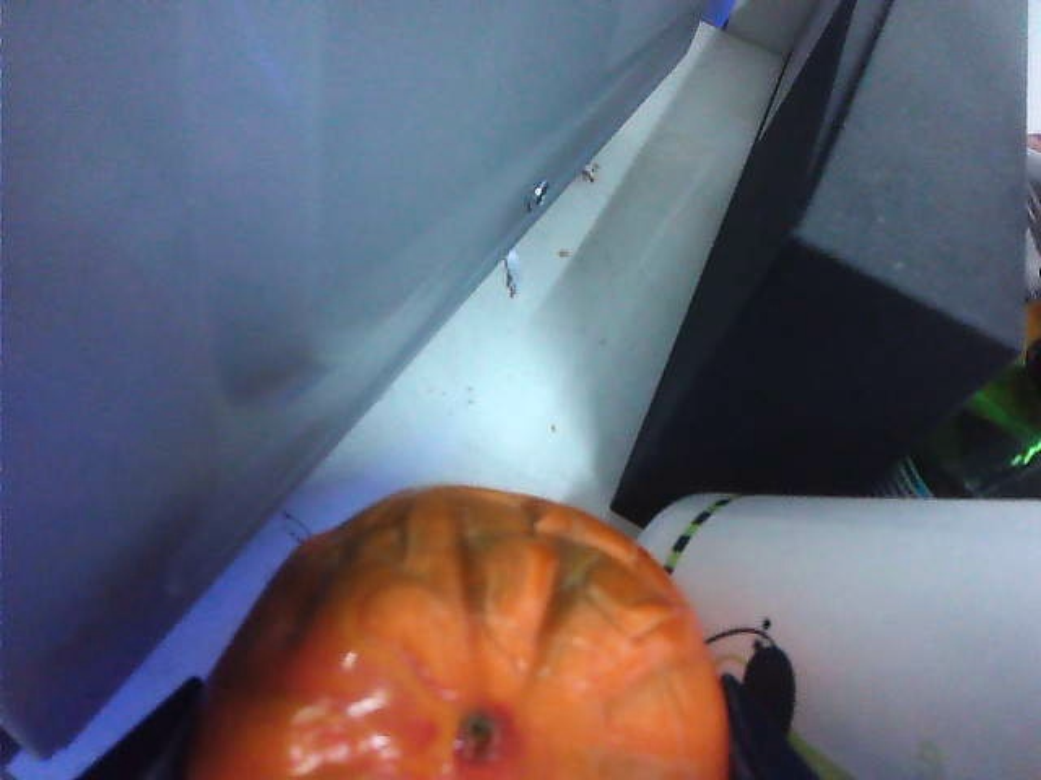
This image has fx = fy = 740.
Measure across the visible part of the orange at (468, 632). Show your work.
Actual size ~ 5.7 cm
Edges: (238, 632), (700, 632)
Size in pixels = 700 - 238 = 462 px
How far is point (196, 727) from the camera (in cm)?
8.1
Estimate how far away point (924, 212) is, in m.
0.12
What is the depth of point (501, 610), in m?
0.09
